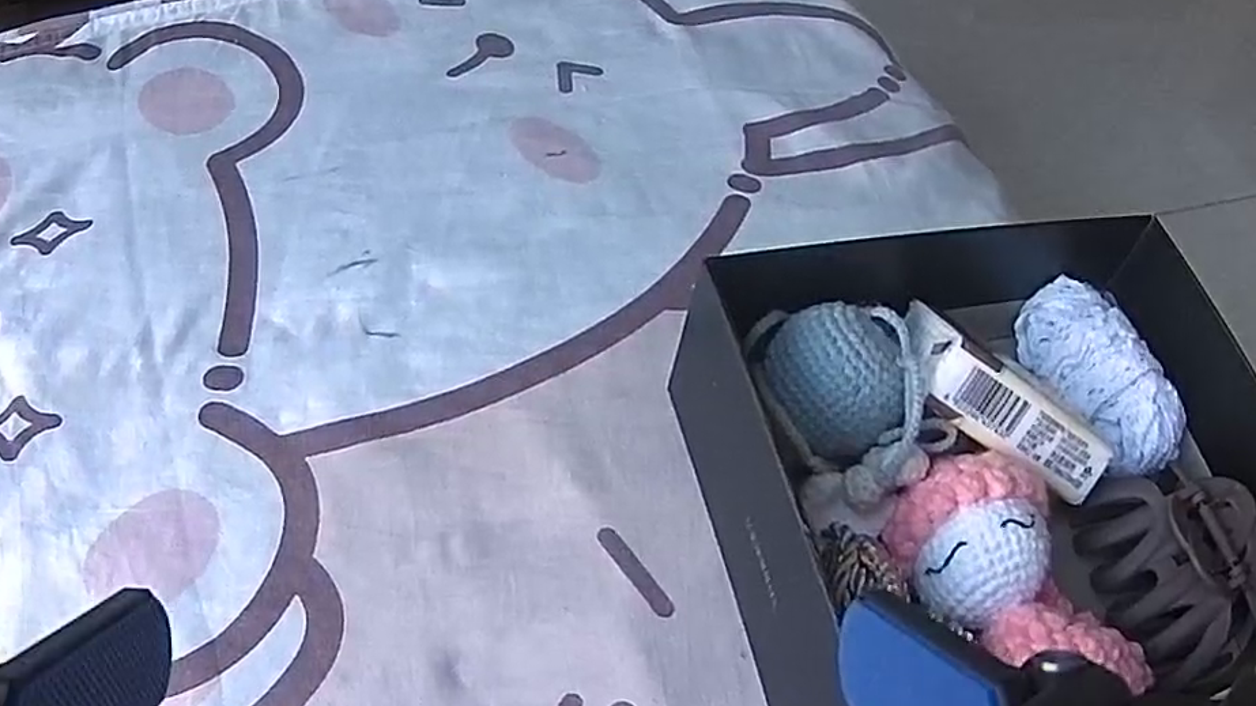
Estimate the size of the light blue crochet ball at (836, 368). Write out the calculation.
Real span ≈ 4.9 cm
Edge pixels: (795, 315), (887, 434)
Span in the image = √((887 - 795)² + (434 - 315)²) = 150 px
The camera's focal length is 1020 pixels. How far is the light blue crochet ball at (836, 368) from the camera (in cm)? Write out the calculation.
Depth = focal length × real span / span in the image = 1020 × 4.9 / 150 = 33.3 cm
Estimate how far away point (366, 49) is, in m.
0.47
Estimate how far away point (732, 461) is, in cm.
30.0
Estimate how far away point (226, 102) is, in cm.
45.5
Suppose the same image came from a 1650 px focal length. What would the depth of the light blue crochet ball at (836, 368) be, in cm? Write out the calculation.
Depth = focal length × real span / span in the image = 1650 × 4.9 / 150 = 53.9 cm
